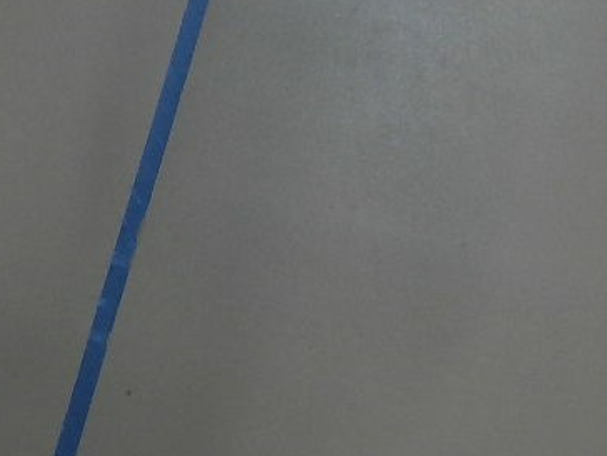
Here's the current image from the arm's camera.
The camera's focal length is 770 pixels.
(1) How far back from the lens is the point at 22,32?
Solution: 38.0 centimetres
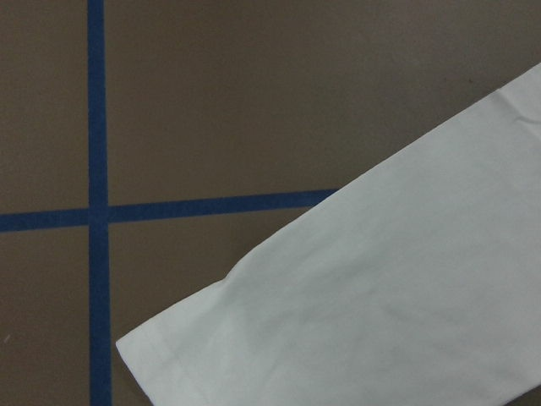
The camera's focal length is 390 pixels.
(2) How far back from the lens is the point at 299,178?
Solution: 23.7 centimetres
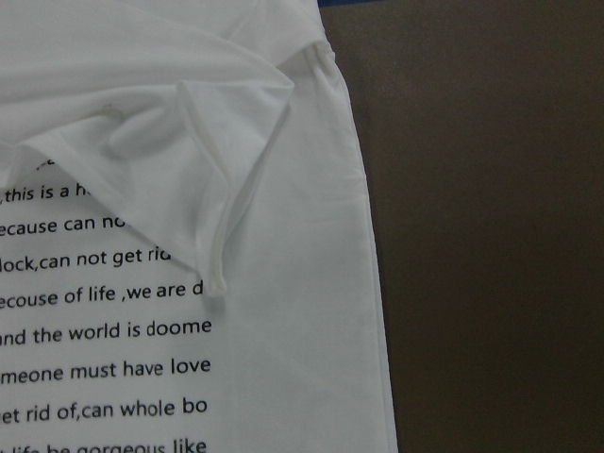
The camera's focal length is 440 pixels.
(3) How far back from the lens is the point at 361,344?
Solution: 25.3 centimetres
